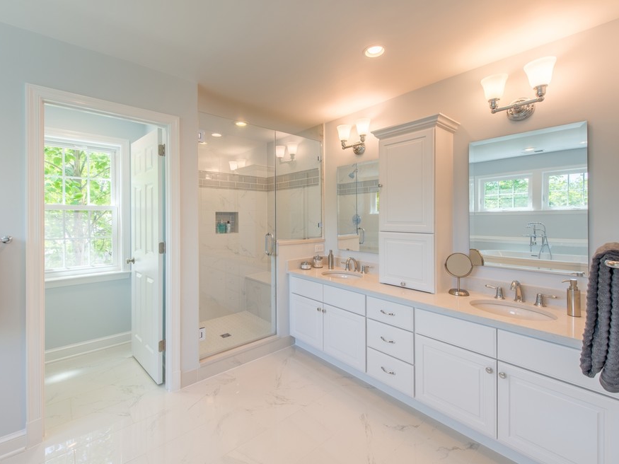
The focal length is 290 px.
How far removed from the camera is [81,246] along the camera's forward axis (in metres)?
2.91

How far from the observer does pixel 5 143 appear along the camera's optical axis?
1613 millimetres

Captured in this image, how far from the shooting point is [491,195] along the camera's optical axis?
207 cm

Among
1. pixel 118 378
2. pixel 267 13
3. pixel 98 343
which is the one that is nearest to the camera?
pixel 267 13

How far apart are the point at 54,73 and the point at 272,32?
137 centimetres

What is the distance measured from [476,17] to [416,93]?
88cm

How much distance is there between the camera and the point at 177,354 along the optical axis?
227 cm

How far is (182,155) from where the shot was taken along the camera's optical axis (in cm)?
228

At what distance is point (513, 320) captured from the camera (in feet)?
5.33

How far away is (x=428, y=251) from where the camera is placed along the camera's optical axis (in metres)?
2.16

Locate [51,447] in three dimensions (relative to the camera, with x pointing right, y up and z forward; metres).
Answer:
(-1.55, -1.30, 1.69)

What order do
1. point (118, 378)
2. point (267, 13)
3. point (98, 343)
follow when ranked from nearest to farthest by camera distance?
point (267, 13) < point (118, 378) < point (98, 343)

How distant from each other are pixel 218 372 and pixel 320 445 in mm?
1177

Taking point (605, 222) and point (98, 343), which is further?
point (98, 343)

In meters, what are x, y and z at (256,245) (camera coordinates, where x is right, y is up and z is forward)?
(-0.59, -0.15, 3.17)

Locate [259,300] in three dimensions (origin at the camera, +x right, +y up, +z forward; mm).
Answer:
(-557, -751, 3152)

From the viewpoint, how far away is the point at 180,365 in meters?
2.30

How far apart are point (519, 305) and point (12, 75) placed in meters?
3.36

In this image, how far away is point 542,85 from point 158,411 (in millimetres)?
3254

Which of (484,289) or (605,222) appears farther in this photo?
(484,289)

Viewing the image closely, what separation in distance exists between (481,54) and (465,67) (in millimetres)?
159

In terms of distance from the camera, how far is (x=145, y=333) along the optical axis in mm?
2535

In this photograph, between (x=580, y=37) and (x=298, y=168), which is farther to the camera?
(x=298, y=168)
